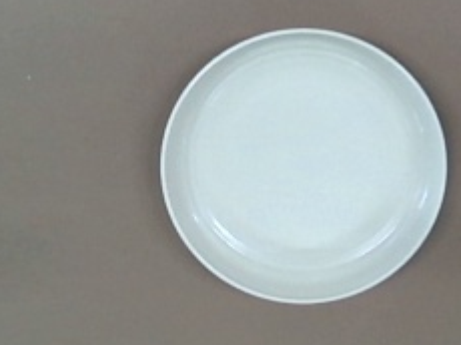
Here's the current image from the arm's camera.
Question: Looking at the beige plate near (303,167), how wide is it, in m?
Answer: 0.202 metres

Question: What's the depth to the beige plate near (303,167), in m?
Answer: 0.561 metres

